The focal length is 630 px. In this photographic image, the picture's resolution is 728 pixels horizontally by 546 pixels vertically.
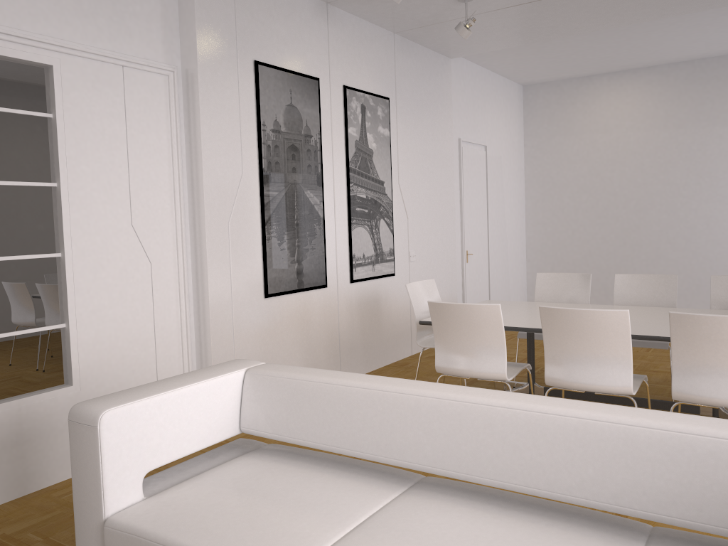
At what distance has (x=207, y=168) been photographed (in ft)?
14.1

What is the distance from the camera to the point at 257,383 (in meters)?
2.49

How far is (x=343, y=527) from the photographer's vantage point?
188 centimetres

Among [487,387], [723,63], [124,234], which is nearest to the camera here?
[124,234]

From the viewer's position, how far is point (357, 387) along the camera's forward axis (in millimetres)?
2242

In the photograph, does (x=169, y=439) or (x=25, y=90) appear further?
(x=25, y=90)

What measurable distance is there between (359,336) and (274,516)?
12.9 ft

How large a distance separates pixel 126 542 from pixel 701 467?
5.47ft

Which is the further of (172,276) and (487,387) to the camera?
(487,387)

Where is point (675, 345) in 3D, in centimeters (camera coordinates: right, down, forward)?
(158, 44, 320)

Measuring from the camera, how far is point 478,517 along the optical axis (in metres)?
1.90

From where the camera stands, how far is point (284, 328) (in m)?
4.98

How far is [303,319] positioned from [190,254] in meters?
1.19

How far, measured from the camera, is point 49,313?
3.60 m

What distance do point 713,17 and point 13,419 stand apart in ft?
24.4

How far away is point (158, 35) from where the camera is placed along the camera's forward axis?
417cm

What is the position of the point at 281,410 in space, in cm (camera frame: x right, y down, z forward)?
(-32, 58, 240)

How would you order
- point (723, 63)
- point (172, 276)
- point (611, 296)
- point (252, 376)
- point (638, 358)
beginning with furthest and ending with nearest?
1. point (611, 296)
2. point (723, 63)
3. point (638, 358)
4. point (172, 276)
5. point (252, 376)

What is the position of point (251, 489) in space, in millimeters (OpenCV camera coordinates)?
(-386, 787, 2159)

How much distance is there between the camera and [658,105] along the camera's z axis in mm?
8934

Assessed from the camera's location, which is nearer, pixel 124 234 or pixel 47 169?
pixel 47 169

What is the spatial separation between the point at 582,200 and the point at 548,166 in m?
0.76

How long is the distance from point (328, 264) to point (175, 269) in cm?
152
